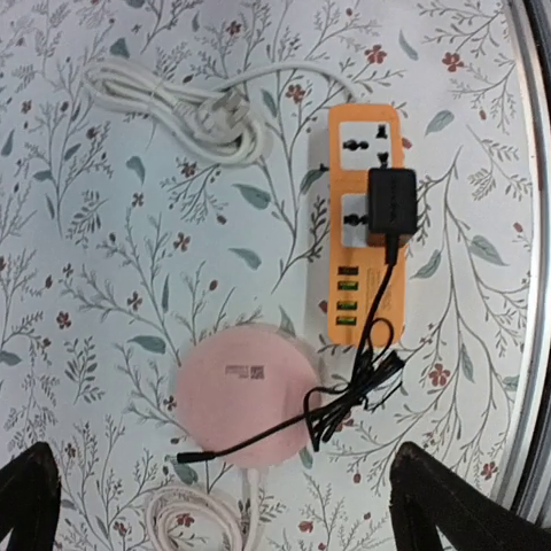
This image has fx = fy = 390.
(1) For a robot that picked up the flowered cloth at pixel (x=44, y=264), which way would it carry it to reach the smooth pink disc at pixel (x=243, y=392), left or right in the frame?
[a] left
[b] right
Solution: [b]
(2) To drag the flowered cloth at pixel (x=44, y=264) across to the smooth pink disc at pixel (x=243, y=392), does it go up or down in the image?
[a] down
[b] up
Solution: [a]
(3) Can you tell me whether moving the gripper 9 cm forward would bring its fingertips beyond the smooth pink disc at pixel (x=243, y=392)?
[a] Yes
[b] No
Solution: [b]
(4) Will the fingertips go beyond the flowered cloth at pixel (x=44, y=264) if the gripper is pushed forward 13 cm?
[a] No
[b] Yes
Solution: [a]
